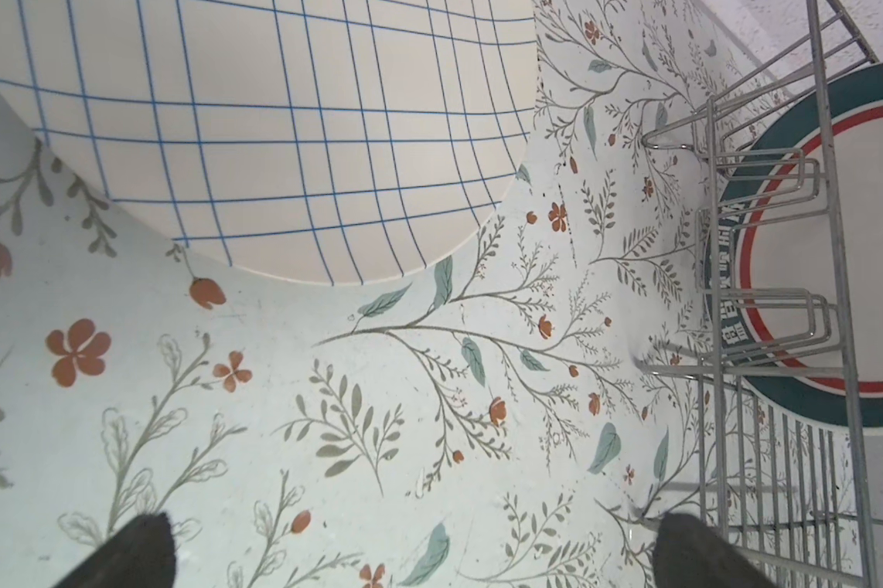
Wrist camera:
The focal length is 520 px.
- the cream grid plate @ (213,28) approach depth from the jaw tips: 131 mm
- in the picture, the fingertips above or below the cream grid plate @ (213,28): below
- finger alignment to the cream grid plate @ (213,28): 72 mm to the left and 70 mm up
